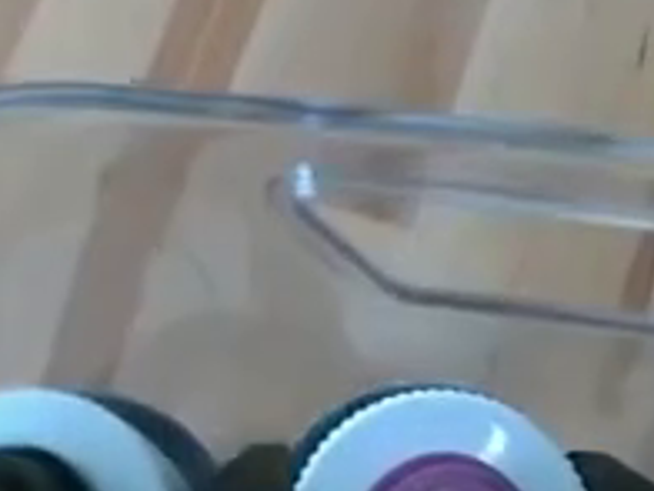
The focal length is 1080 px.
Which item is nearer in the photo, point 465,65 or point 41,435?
point 41,435

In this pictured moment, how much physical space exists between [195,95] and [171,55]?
0.034ft

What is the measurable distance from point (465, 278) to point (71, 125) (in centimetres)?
8.3

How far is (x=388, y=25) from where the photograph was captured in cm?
22.2

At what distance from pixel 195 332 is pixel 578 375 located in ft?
0.232

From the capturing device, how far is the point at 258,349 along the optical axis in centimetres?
19.9

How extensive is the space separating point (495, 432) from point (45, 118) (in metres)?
0.149

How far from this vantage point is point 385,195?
0.209 metres

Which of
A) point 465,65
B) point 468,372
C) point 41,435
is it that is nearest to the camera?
point 41,435

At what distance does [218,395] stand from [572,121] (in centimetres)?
8.7

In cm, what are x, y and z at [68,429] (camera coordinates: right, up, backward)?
(-2.4, -1.7, -9.8)

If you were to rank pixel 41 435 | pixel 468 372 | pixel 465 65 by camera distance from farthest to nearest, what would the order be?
pixel 465 65
pixel 468 372
pixel 41 435

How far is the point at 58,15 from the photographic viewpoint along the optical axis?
0.225 metres

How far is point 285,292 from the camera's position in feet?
0.664

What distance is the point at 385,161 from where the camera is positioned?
211 millimetres

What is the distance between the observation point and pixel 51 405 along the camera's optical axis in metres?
0.100

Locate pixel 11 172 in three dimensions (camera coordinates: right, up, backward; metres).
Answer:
(-0.061, 0.014, -0.213)

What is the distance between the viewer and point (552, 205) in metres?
0.207

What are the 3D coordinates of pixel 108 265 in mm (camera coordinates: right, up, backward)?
(-41, -4, -205)

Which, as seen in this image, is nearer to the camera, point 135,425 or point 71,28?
point 135,425

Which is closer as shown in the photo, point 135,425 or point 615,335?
point 135,425

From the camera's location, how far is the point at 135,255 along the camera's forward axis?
0.206 m

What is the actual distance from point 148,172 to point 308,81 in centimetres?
3.6
